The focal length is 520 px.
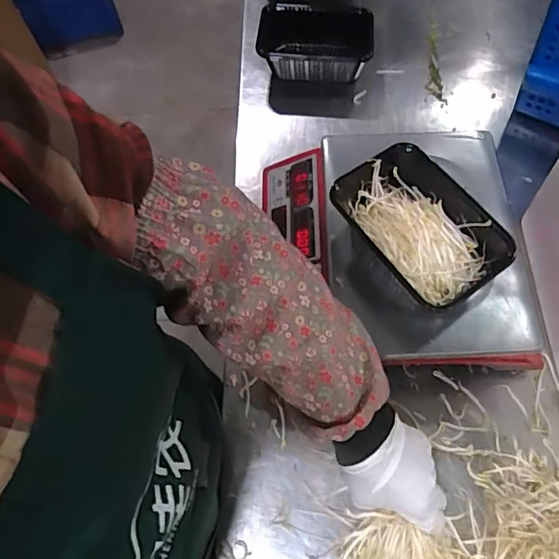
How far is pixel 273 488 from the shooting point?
58.4 centimetres

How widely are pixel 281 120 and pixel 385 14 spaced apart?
1.065ft

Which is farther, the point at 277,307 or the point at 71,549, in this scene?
the point at 277,307

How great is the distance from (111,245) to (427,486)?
345mm

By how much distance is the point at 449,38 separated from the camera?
2.923ft

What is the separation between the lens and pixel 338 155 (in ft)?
2.27

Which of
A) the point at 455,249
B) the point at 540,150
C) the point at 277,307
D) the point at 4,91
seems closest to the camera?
the point at 4,91

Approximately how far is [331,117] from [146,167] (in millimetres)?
533

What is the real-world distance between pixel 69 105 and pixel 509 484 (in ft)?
1.83

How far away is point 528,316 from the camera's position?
0.55 meters

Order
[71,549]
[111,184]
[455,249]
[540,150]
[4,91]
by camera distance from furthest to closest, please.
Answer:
[540,150] > [455,249] > [111,184] > [71,549] > [4,91]

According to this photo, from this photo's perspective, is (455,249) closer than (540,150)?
Yes

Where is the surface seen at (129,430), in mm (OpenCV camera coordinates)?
(-89, 91, 329)

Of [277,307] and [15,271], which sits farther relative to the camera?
[277,307]

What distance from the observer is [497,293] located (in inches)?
22.03

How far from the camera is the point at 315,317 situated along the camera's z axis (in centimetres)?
44.1

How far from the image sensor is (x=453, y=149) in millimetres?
651

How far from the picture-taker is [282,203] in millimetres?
689

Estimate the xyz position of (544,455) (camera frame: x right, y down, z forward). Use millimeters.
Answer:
(301, 199, 574)

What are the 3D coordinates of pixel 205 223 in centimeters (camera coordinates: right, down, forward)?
(-5.0, -3.9, 36.1)

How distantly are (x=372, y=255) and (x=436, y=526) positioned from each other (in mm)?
275

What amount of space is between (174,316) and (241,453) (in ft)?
0.79

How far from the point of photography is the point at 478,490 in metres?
0.57
